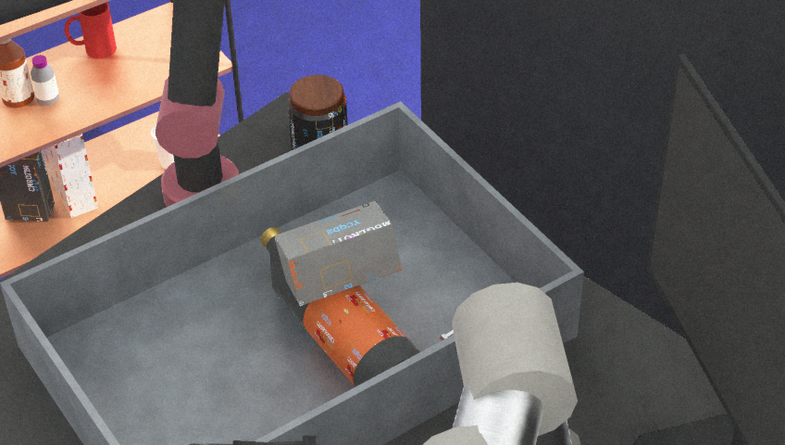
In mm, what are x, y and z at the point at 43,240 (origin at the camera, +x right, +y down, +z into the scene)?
(-769, 40, 3317)

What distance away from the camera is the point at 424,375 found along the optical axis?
1.782 metres

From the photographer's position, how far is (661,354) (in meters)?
1.912

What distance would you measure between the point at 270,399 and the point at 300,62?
78.71 inches

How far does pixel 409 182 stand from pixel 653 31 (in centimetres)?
40.6

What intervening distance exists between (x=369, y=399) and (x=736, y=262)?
1.479 ft

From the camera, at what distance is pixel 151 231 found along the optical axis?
194.4 cm

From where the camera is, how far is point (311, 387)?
188.0 centimetres

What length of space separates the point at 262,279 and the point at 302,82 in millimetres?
307

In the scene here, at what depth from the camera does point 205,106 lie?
1.990 metres

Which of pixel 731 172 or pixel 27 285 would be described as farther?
pixel 27 285

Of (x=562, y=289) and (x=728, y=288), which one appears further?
(x=562, y=289)

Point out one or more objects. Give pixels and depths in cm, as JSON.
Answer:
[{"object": "box", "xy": [338, 252], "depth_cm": 183.7}]

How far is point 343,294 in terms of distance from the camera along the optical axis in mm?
1872

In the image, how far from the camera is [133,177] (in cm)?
345.8

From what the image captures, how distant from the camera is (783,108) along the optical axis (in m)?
2.035

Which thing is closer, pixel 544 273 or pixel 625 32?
pixel 544 273

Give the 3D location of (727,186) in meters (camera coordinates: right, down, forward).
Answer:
(0.348, -0.037, 1.564)
